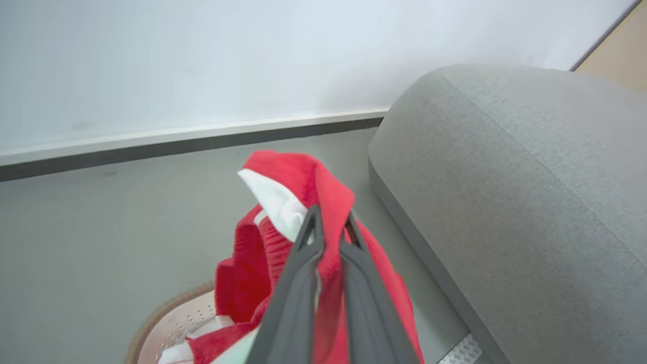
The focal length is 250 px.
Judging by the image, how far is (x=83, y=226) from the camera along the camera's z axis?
41.8cm

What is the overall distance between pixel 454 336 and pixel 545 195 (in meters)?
0.33

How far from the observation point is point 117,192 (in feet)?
1.55

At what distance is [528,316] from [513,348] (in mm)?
72

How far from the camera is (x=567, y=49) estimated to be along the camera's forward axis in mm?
1037

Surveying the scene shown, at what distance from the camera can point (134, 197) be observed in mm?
476

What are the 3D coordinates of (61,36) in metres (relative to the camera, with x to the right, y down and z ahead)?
(-0.378, -0.227, 0.327)

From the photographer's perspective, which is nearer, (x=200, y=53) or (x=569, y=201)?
(x=569, y=201)

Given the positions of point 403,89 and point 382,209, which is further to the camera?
point 403,89

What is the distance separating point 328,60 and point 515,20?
26.13 inches

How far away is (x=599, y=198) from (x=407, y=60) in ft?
1.82

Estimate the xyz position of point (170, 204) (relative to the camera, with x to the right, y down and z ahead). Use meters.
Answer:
(-0.308, 0.023, 0.490)

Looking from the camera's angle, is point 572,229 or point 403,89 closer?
point 572,229

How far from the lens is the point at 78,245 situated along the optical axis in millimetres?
400

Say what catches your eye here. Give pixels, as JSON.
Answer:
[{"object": "red garment", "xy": [297, 176]}]

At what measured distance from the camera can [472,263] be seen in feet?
1.29

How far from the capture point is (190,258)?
0.44 meters

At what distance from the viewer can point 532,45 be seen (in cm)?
88.8
